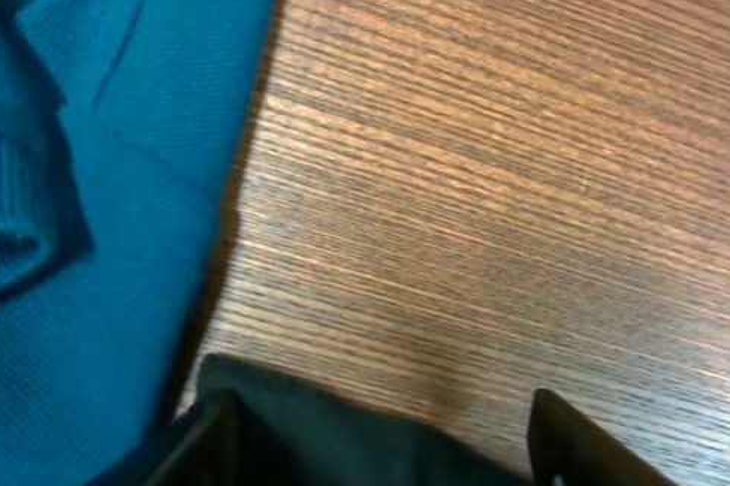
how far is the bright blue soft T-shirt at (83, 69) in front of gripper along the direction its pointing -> 3.3 cm
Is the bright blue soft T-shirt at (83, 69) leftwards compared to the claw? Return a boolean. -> true
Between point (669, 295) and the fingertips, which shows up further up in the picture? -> point (669, 295)
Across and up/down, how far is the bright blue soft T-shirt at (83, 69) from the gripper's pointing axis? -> left 6.2 cm; up 6.1 cm
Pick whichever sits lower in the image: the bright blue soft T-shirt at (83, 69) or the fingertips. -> the fingertips
